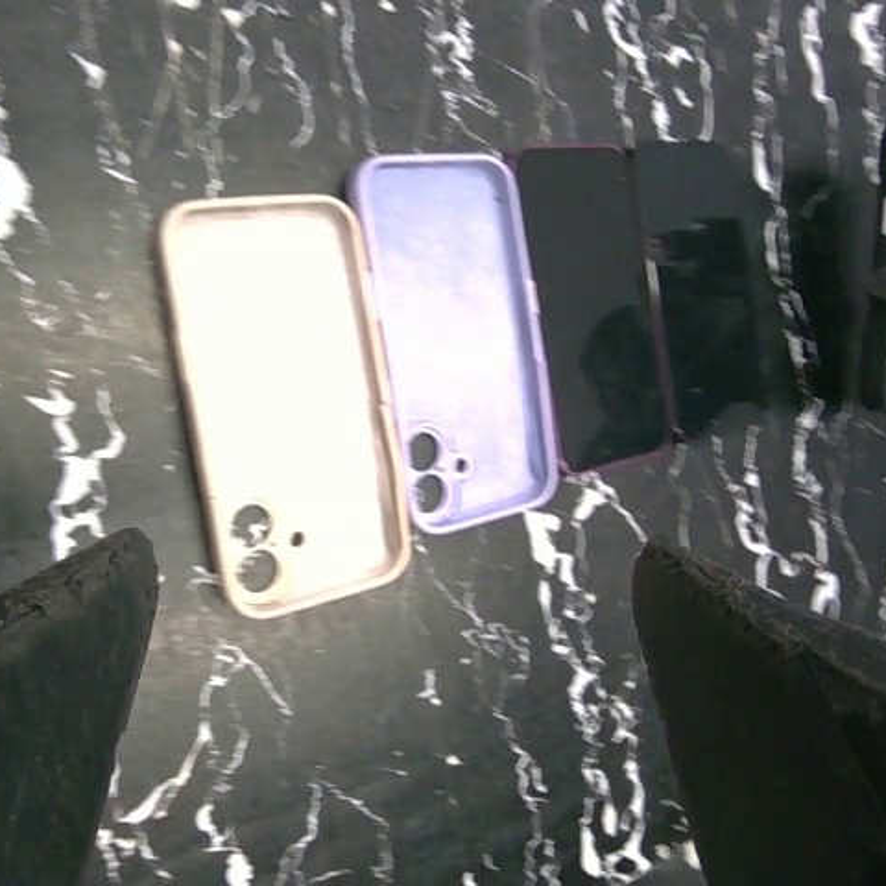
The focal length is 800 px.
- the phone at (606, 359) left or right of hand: right
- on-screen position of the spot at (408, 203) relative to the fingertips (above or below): above
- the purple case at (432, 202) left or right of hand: right
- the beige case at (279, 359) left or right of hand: left
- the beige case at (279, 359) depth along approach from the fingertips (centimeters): 13.6
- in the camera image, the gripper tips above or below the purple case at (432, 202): below
